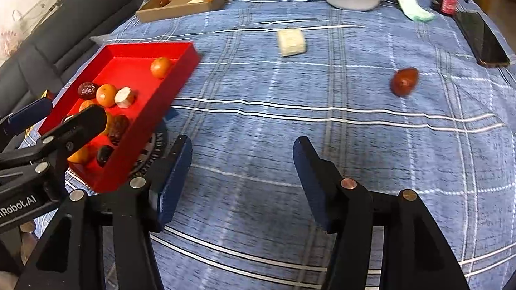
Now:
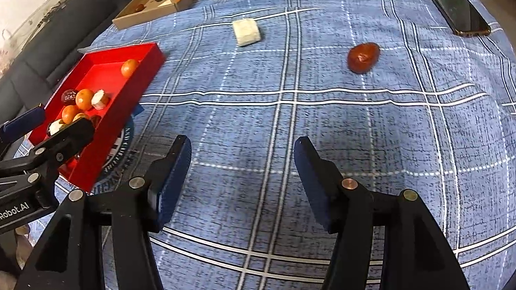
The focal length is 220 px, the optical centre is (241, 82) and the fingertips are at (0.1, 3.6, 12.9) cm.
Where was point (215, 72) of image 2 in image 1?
[259, 81]
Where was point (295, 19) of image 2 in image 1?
[337, 34]
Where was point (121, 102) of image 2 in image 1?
[154, 104]
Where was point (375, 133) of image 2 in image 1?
[415, 154]
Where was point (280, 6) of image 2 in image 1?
[320, 19]
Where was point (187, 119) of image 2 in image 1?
[232, 130]
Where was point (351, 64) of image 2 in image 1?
[395, 87]
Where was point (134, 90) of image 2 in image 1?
[168, 92]
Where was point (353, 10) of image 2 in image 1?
[391, 31]
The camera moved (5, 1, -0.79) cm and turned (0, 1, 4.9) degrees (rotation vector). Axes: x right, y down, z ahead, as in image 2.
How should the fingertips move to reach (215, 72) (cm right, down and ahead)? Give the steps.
Match in image 1: (259, 81)
Lens distortion: small
Corrected for the turn = (259, 81) rotated by (0, -1, -4.9) degrees = (255, 80)
Disparity in x = 255 - 215 = 40 px
Pixels from centre = 255 - 241 = 14 px
Depth = (focal length * move right - pixels from centre * move ahead) / disparity = (220 * 5 - 14 * (-0.79)) / 40 = (1100 - (-11.06)) / 40 = 1111.06 / 40 = 27.8 cm
Right of the camera = (x - centre x) * depth / focal length = (215 - 241) * 27.8 / 220 = -3.3 cm
Down from the camera = (y - centre y) * depth / focal length = (72 - 82) * 27.8 / 220 = -1.3 cm
Offset = (right, down, depth) - fingertips = (-3.3, -1.3, 27.8) - (0.1, 3.6, 12.9) = (-3.4, -4.9, 14.9) cm
Between the fingers? no
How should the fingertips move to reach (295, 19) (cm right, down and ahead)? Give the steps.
Match in image 1: (337, 34)
Lens distortion: too large to triangulate
Depth: about 29.9 cm
Right of the camera: about 7.7 cm
Down from the camera: about -9.0 cm
Offset = (right, down, depth) - fingertips = (7.7, -9.0, 29.9) - (0.1, 3.6, 12.9) = (7.6, -12.6, 17.0) cm
Between the fingers? no
